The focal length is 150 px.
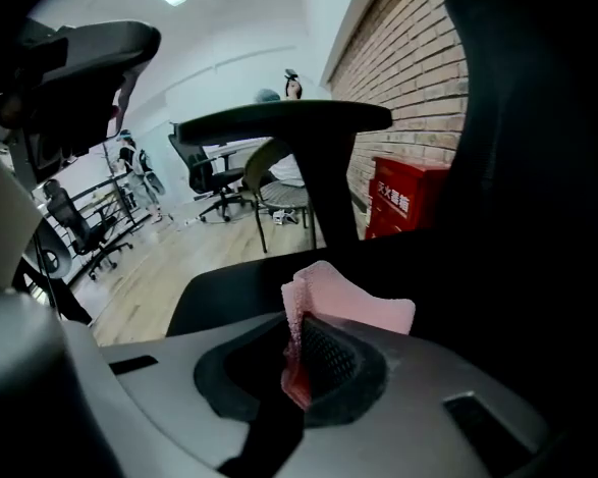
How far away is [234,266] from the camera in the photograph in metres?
0.198

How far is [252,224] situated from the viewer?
56.96 inches

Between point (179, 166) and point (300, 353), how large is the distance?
11.969 ft

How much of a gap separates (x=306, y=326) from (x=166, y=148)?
12.550 ft

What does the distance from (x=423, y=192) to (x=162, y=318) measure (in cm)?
126.1

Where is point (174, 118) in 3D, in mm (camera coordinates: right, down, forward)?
(-2261, -2183, 1871)

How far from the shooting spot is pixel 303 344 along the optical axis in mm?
100

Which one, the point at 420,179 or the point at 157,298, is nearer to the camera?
the point at 420,179

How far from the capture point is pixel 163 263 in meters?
1.072

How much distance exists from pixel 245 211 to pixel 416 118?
69.38 inches

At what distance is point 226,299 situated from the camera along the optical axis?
0.163m

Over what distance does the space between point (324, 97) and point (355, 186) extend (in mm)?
1547

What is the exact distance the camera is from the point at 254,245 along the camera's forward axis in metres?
1.144

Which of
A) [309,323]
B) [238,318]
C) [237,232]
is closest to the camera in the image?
[309,323]

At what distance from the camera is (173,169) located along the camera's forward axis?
2.445 meters

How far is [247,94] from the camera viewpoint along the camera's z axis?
175.8 cm

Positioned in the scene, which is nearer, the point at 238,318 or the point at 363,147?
the point at 238,318

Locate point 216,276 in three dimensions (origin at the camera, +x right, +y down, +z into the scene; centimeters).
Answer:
(-11.0, 5.1, 18.8)

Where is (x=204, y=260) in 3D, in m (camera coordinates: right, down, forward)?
(-0.716, 0.167, 1.052)

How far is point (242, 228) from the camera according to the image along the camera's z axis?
1395mm

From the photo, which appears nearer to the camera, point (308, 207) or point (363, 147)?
point (308, 207)

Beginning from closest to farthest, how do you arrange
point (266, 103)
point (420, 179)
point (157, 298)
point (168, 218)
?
point (266, 103) < point (420, 179) < point (157, 298) < point (168, 218)

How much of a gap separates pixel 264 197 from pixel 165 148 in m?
3.285
